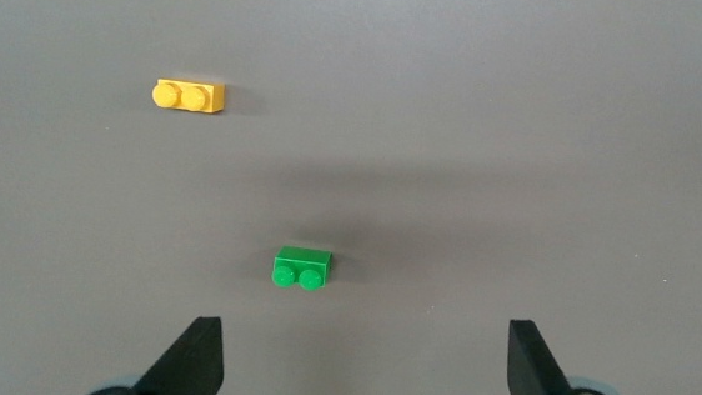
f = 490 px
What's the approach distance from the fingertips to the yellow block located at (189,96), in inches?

~14.8 in

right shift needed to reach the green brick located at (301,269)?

No

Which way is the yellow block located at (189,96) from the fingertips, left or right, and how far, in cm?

22.1 cm left

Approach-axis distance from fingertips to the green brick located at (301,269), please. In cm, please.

~40.5 cm

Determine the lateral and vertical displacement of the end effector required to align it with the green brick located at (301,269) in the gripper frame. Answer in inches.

4.2 in left and 4.7 in down

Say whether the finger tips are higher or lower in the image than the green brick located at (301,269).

Lower

